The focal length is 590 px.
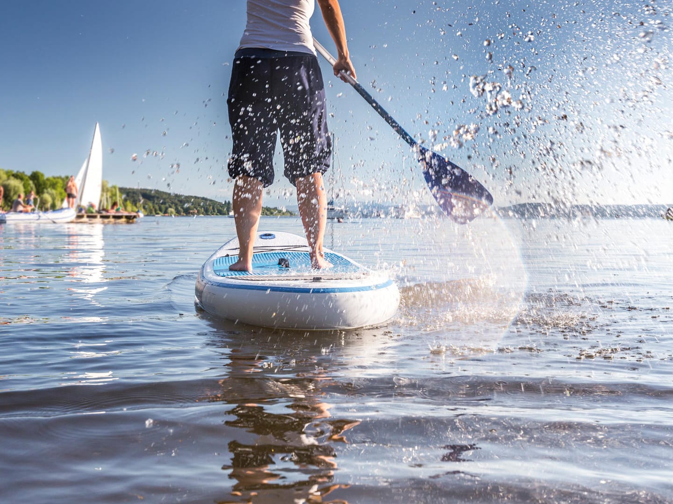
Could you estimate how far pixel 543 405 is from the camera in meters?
2.35

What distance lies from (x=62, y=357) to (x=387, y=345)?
71.6 inches

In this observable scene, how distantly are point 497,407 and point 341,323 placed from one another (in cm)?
178

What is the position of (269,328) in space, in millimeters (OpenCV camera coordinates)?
(-464, 535, 4075)

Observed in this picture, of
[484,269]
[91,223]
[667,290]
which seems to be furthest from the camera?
[91,223]

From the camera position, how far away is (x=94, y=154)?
54.8 metres

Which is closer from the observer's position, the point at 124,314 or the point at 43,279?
the point at 124,314

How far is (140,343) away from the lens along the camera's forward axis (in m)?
3.52

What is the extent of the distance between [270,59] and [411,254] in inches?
310

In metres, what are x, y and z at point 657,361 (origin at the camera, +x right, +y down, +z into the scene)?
(1.71, 0.58, 3.13)

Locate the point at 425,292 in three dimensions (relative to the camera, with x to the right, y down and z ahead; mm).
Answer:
(924, 421, 6045)

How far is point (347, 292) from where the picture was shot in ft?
12.9

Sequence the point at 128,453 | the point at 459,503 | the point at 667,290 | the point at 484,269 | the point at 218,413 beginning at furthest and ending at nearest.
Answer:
the point at 484,269, the point at 667,290, the point at 218,413, the point at 128,453, the point at 459,503

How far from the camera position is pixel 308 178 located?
452cm

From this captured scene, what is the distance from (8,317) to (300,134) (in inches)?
100

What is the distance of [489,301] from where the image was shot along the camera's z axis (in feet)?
18.0

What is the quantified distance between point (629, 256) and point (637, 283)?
208 inches

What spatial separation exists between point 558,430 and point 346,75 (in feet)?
12.4

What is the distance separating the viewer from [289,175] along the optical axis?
15.0 feet

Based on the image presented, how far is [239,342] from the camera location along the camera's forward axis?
3580 millimetres

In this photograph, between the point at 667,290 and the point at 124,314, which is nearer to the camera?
the point at 124,314

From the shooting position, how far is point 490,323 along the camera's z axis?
14.1 ft

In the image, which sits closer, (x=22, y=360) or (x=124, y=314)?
(x=22, y=360)
